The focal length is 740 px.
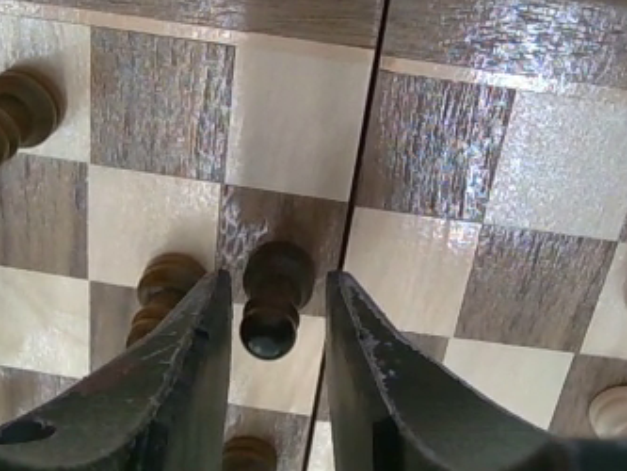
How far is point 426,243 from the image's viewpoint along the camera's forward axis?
0.541 ft

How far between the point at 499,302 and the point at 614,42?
6.2 centimetres

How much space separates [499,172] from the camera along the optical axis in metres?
0.156

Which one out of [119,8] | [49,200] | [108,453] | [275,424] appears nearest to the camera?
[108,453]

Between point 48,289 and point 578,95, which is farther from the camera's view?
point 48,289

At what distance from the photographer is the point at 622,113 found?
0.487ft

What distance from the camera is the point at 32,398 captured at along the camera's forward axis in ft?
0.638

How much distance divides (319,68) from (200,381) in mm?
74

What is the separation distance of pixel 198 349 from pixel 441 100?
0.249 ft

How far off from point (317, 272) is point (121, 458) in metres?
0.109

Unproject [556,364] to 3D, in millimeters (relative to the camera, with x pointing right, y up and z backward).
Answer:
(58, -31, -179)

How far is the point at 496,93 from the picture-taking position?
0.484 ft

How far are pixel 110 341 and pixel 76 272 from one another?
0.021m

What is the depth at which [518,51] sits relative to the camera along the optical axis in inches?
5.64

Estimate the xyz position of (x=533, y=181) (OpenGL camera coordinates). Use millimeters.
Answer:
(46, 11, -156)

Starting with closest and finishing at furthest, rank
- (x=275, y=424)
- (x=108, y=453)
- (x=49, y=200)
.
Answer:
(x=108, y=453), (x=49, y=200), (x=275, y=424)

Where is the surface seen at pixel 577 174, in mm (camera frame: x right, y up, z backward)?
(55, 13, -155)

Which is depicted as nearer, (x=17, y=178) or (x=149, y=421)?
(x=149, y=421)

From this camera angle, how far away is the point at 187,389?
8.9 centimetres

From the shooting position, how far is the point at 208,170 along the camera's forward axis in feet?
0.521

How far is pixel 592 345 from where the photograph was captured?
176 mm

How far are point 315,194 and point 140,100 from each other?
4.2cm
